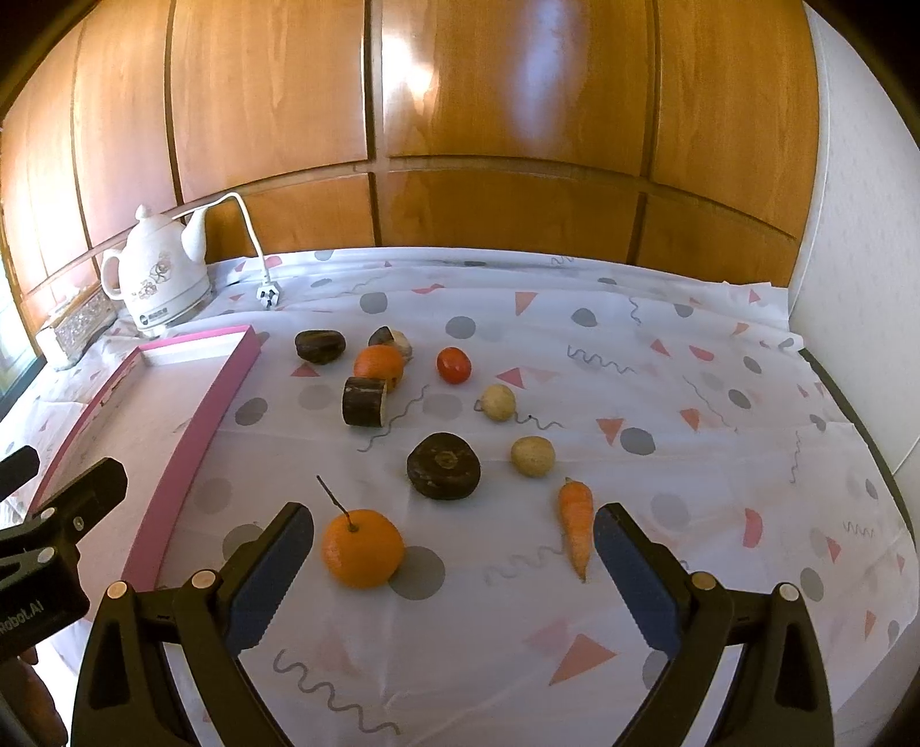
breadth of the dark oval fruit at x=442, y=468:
4.3 centimetres
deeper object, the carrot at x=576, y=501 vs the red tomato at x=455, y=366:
the red tomato
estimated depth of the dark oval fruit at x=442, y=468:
20.0 centimetres
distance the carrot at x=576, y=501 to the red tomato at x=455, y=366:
14.3 centimetres
